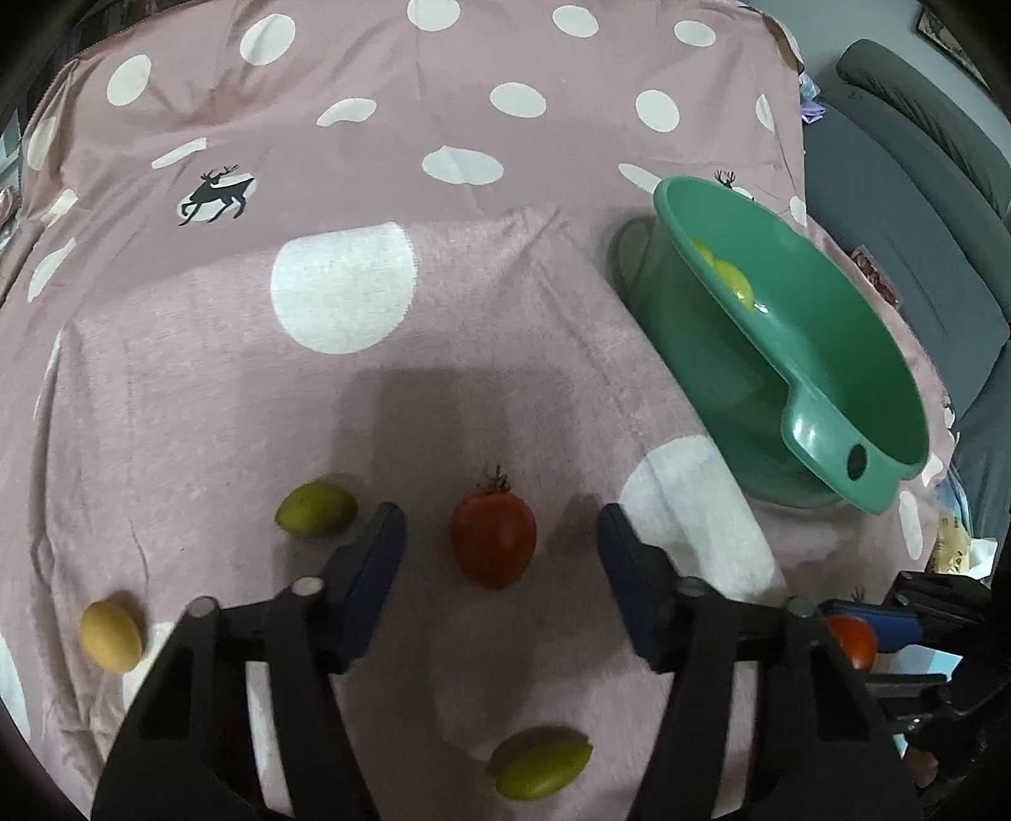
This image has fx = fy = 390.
Measured across, the red tomato seen at x=493, y=548 comes to 29 mm.
In the comparison between the green basin seen at x=815, y=435 and the pink polka-dot cloth seen at x=189, y=378, the closer to the camera is the green basin.
From where the picture was taken, the red tomato seen at x=493, y=548 is about 110 mm away.
The green fruit seen at x=315, y=508 has a depth from the camera of 110 mm.
